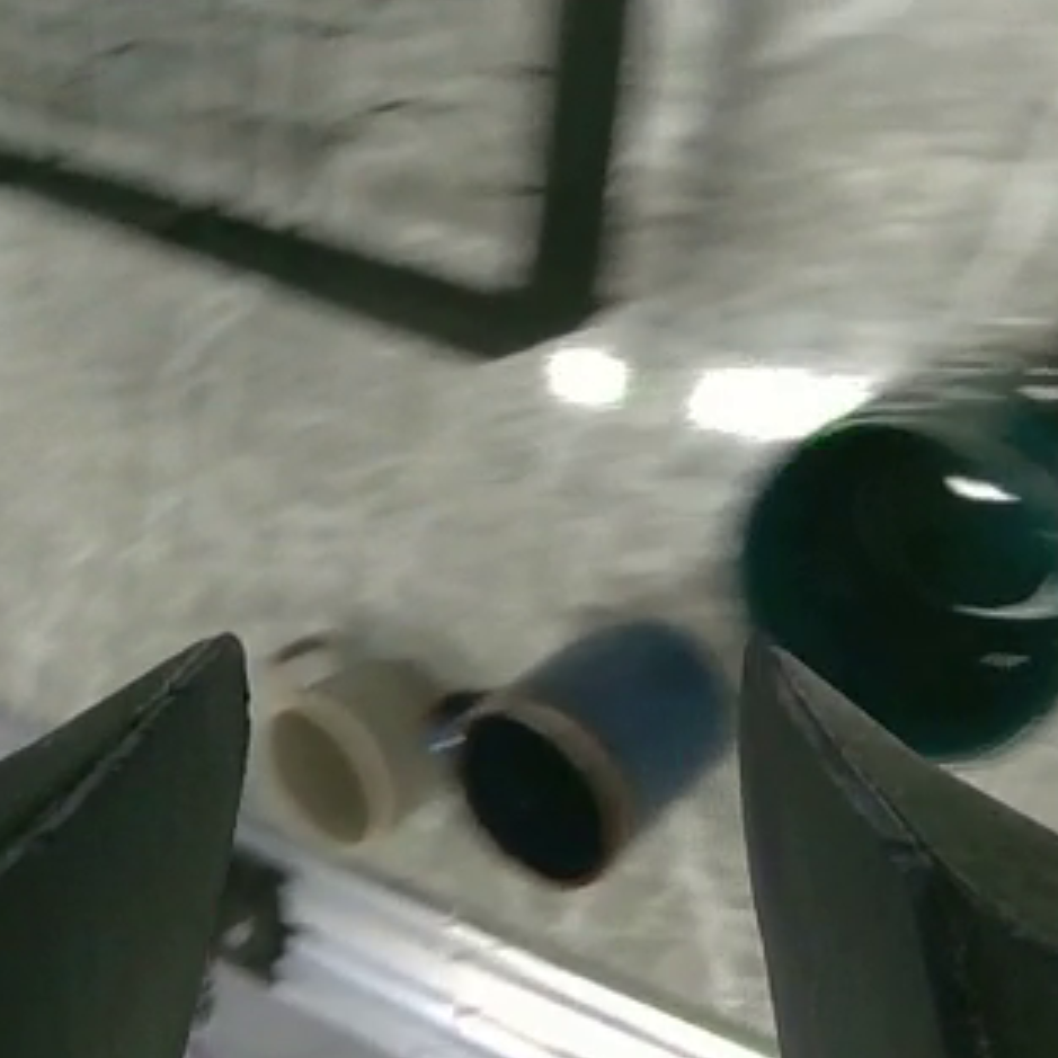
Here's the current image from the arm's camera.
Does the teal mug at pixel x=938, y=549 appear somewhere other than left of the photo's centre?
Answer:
Yes
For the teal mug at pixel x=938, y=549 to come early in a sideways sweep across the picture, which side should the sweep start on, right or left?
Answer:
Right
